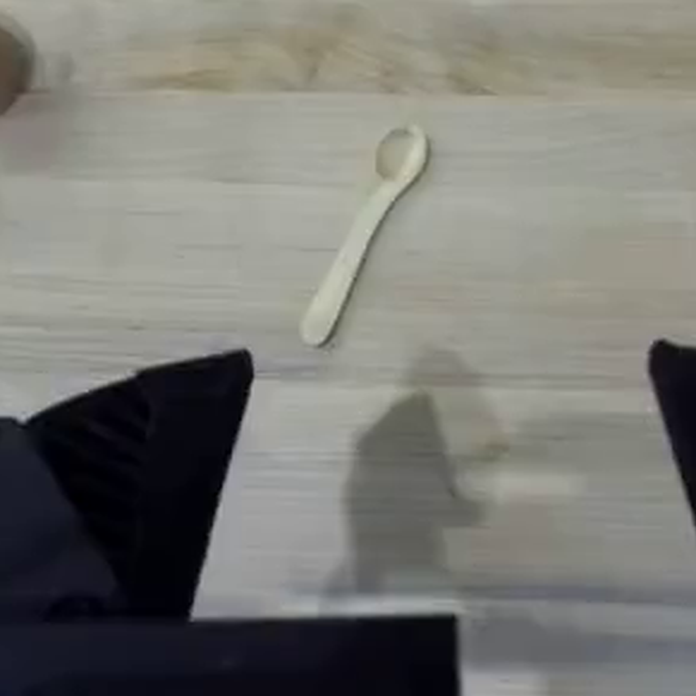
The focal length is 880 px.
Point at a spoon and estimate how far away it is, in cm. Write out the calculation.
Position in the image: (403, 147)
Edges: (308, 343), (416, 127)
Apparent span = sqrt((416 - 308)**2 + (343 - 127)**2) = 241 px
True span ~ 11.1 cm
Distance = focal length * true span / apparent span = 880 * 11.1 / 241 = 40.5 cm
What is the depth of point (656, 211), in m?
0.395
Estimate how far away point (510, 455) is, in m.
0.376
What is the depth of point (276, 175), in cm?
40.6
